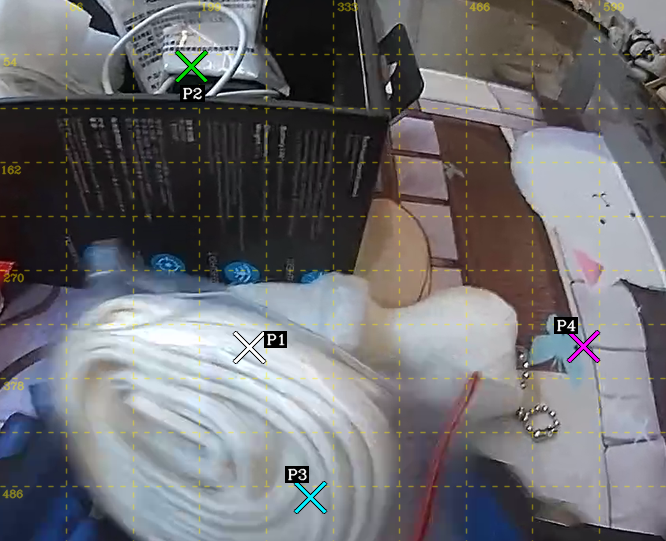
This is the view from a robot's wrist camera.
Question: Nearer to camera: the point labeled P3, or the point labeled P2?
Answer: point labeled P3

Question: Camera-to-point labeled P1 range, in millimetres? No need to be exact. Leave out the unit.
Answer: 88

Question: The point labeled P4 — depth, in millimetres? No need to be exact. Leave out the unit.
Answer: 159

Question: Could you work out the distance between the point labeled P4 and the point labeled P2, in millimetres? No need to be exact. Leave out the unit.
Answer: 185

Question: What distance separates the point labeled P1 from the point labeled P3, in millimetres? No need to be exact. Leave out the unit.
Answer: 30

